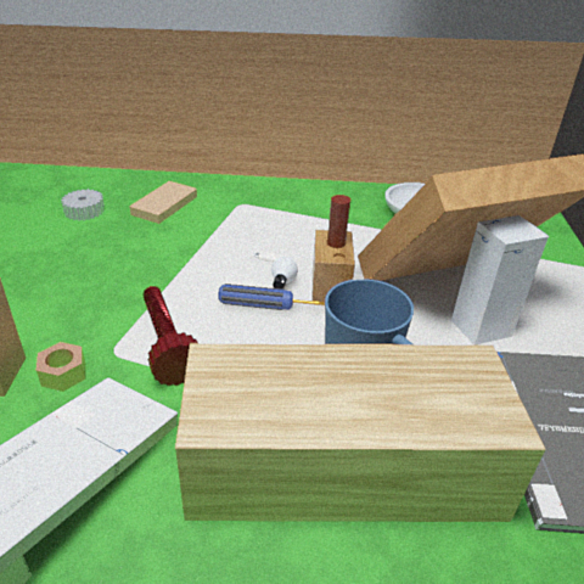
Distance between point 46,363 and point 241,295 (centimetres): 19.9
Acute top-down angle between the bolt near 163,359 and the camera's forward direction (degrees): 25
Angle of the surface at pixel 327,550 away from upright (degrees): 90
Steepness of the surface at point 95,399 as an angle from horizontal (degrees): 12
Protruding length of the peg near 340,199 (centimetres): 5.2
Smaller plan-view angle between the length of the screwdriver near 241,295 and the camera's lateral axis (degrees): 6
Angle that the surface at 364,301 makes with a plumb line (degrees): 4
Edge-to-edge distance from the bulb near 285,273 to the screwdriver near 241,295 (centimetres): 0.7
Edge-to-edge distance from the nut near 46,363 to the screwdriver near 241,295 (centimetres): 14.8
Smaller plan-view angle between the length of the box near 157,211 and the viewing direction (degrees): 24
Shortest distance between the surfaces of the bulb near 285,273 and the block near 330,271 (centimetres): 1.6
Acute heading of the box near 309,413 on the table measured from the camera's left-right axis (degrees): 3
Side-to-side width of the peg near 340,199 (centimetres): 2.0
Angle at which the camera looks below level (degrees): 36
